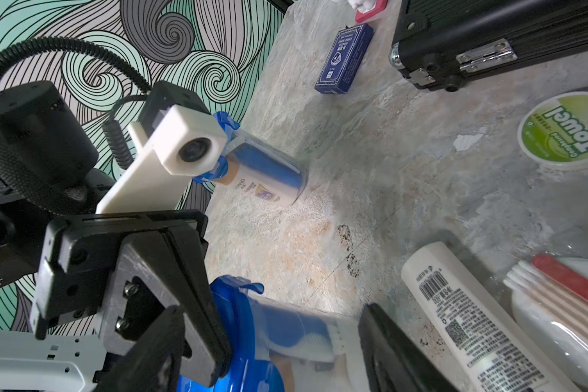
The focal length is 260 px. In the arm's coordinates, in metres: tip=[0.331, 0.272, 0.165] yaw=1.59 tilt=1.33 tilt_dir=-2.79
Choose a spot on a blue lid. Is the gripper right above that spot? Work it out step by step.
Blue lid: pixel (250, 385)
Spot straight below the gripper: (455, 357)
Gap right in the image ≈ -0.046 m
Gap up in the image ≈ -0.015 m
Image right, in the arm's axes = (cos(yaw), sin(yaw)) = (cos(1.59), sin(1.59)) = (-0.019, 1.000)
Image up, in the arm's axes = (-sin(yaw), cos(yaw)) = (-1.000, -0.019)
Move = gap right · image right + gap up · image up = -0.046 · (-0.019, 1.000) + (-0.015) · (-1.000, -0.019) = (0.016, -0.046) m
Target = tip + move = (0.331, 0.272) + (0.016, -0.046) = (0.347, 0.226) m
Distance to move = √(0.016² + (-0.046)²) = 0.049 m
Lined up (within 0.02 m)? 0.049 ≥ 0.02, so no
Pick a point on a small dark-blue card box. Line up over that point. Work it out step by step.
Small dark-blue card box: pixel (351, 40)
Spot straight below the gripper: (455, 357)
Gap right in the image ≈ 0.016 m (measured in the arm's xy plane; from this camera angle, the point appears left of the landing spot)
Gap up in the image ≈ 0.347 m
Image right, in the arm's axes = (cos(yaw), sin(yaw)) = (cos(1.59), sin(1.59)) = (-0.019, 1.000)
Image up, in the arm's axes = (-sin(yaw), cos(yaw)) = (-1.000, -0.019)
Move = gap right · image right + gap up · image up = 0.016 · (-0.019, 1.000) + 0.347 · (-1.000, -0.019) = (-0.347, 0.009) m
Target = tip + move = (0.331, 0.272) + (-0.347, 0.009) = (-0.016, 0.281) m
Distance to move = √((-0.347)² + 0.009²) = 0.347 m
Lined up before moving (within 0.02 m)? 0.347 ≥ 0.02, so no
